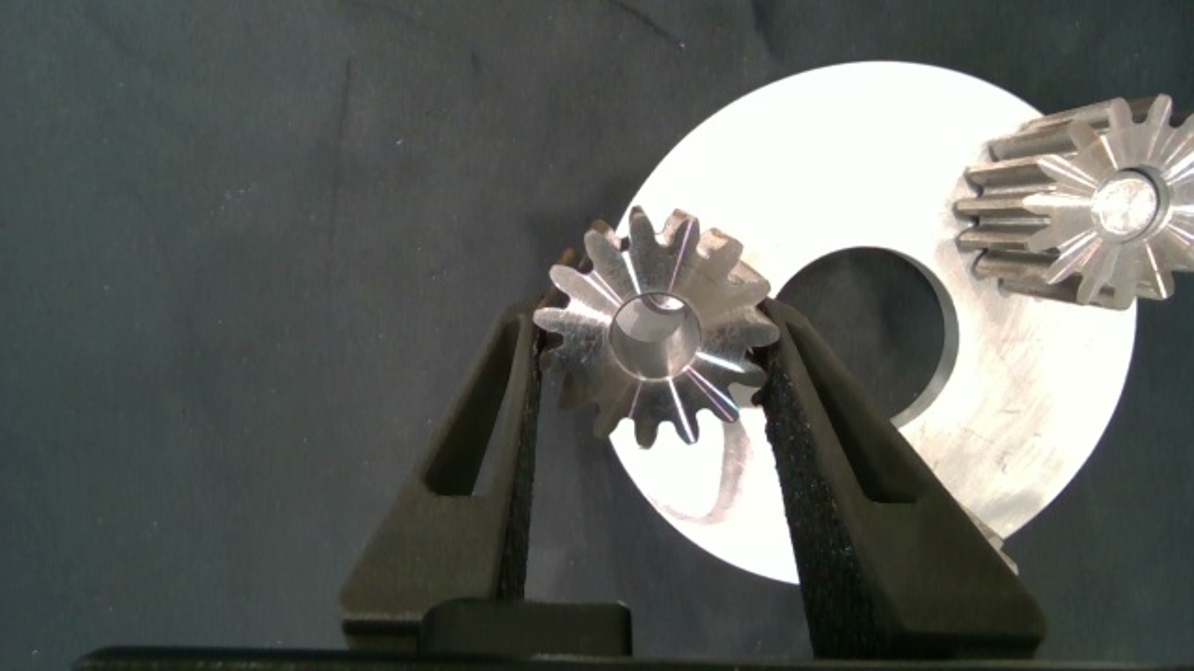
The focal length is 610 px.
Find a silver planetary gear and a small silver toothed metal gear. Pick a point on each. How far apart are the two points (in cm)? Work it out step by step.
Silver planetary gear: at (661, 323), depth ≈ 10.8 cm
Small silver toothed metal gear: at (1079, 207), depth ≈ 12.1 cm
Difference in the image plane ≈ 8.9 cm
Depth difference = 12.1 − 10.8 = 1.3 cm
Straight-line distance = √(difference in the image plane² + depth difference²) = √(8.9² + 1.3²) = 9.0 cm
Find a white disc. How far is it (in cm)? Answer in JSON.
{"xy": [818, 168], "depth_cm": 14.5}
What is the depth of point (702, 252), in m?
0.107
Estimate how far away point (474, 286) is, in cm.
16.0
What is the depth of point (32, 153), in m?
0.159
